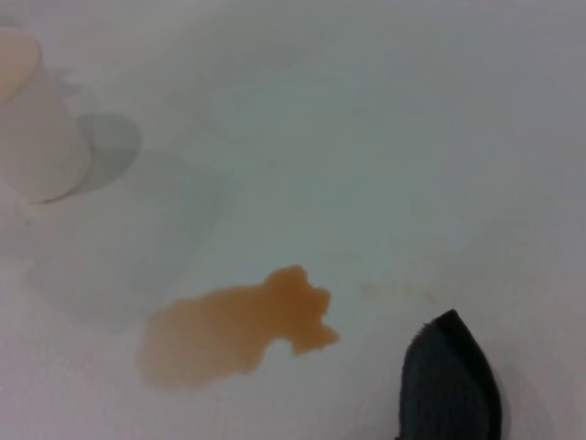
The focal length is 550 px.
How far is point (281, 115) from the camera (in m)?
0.35
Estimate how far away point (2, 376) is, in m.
0.28
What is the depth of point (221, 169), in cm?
33.2
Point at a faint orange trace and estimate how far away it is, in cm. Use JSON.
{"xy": [208, 338], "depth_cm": 26.9}
